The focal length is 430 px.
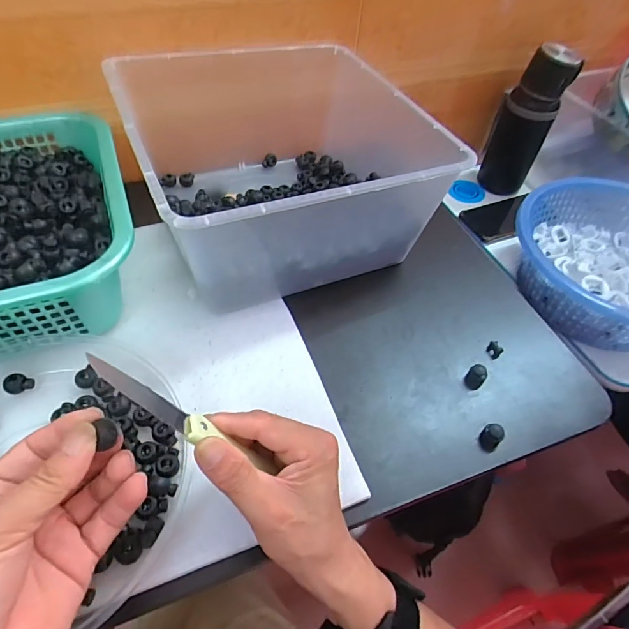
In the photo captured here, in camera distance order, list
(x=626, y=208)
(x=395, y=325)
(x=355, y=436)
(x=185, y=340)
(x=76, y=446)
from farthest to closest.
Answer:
(x=626, y=208)
(x=395, y=325)
(x=185, y=340)
(x=355, y=436)
(x=76, y=446)

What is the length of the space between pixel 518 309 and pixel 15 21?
1.967ft

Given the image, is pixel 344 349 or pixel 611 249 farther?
pixel 611 249

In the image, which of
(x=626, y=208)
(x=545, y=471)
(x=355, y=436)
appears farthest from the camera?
(x=545, y=471)

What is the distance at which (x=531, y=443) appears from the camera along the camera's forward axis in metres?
0.384

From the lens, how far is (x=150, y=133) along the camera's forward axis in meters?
0.526

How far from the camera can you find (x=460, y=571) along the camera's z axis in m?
1.054

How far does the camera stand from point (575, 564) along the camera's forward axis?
1.003m

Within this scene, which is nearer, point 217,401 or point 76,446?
point 76,446

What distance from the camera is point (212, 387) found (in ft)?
1.269

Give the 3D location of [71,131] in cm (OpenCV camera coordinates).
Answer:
(-27.9, -21.0, 49.9)

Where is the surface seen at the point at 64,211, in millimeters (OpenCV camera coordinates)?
(-238, -98, 413)

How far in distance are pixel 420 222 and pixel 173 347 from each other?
284mm

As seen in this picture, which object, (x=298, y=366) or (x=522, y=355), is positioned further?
(x=522, y=355)

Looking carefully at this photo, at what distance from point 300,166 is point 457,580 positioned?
3.346ft

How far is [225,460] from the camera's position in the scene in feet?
0.840

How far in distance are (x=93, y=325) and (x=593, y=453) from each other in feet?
3.678

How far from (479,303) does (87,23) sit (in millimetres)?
517

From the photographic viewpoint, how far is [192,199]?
0.531 m

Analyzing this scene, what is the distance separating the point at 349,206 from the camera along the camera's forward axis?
41.8cm

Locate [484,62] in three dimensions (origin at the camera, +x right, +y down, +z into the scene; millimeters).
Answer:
(273, -405, 697)

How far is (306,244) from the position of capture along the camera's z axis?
0.411 m

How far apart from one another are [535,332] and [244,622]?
16.43 inches
